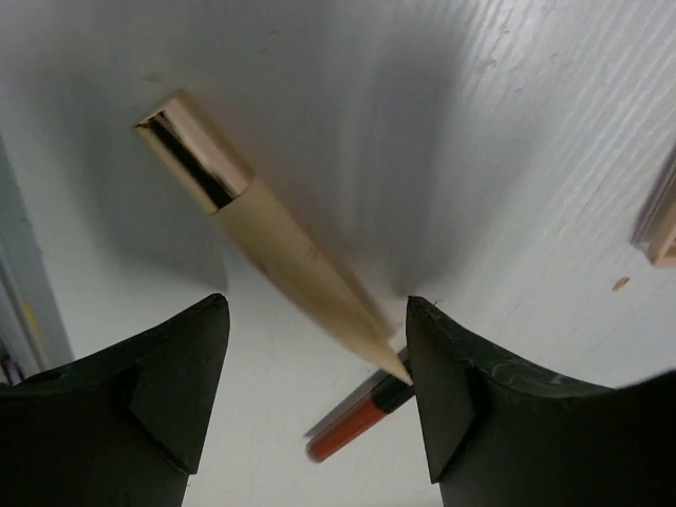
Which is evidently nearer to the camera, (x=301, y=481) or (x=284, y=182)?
(x=284, y=182)

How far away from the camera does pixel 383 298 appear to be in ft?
0.51

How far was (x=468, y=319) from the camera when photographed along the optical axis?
0.16 m

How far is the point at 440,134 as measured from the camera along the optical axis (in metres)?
0.11

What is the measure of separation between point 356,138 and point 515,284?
0.08 meters

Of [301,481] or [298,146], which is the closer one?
[298,146]

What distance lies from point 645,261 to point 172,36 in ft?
0.52

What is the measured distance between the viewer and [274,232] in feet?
0.39

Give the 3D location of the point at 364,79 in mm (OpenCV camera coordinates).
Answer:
(9, -45, 105)

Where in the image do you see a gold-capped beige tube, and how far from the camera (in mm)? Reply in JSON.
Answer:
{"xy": [285, 259], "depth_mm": 125}

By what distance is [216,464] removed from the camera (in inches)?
10.15

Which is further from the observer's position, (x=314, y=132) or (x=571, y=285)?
(x=571, y=285)

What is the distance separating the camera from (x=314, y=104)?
0.11 m

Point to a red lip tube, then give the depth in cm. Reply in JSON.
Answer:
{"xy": [354, 423], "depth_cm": 19.9}

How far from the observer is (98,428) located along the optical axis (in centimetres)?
6.7

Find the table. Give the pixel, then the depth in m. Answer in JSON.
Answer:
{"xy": [507, 127], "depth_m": 0.111}

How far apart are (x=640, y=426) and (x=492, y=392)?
28 millimetres

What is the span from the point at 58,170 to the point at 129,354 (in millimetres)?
73

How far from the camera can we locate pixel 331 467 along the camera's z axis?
254mm

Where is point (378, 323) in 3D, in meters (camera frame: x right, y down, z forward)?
(0.019, 0.026, 0.164)
